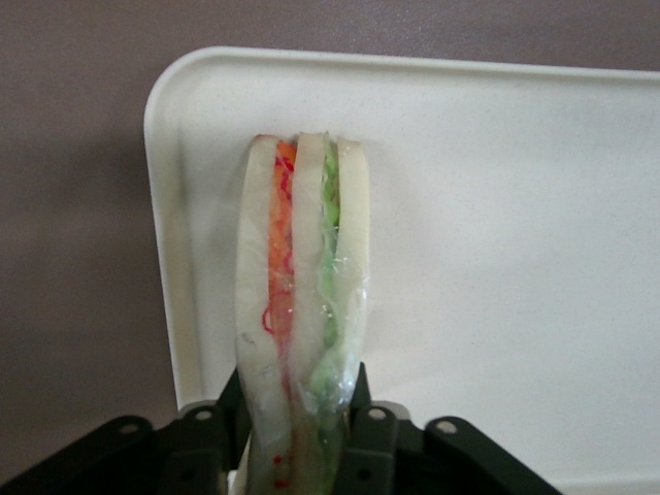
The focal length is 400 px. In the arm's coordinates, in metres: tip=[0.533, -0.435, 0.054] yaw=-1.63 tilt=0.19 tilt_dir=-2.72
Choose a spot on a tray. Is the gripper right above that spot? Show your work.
Tray: at (514, 317)
Going straight down, the gripper lands at: (303, 380)
Gap right in the picture ≈ 0.120 m
Gap up in the picture ≈ -0.006 m (measured parallel to the ground, though from here the point appears above the landing spot)
Picture right, in the arm's axes = (cos(yaw), sin(yaw)) = (cos(-1.63), sin(-1.63)) = (-0.059, -0.998)
Picture up, in the arm's axes = (-sin(yaw), cos(yaw)) = (0.998, -0.059)
Move = gap right × picture right + gap up × picture up = 0.120 × (-0.059, -0.998) + (-0.006) × (0.998, -0.059) = (-0.013, -0.119) m
Target = tip + move = (0.533, -0.435) + (-0.013, -0.119) = (0.520, -0.554) m
Length of the move = √((-0.013)² + (-0.119)²) = 0.120 m
Lined up (within 0.02 m)? 0.120 ≥ 0.02, so no
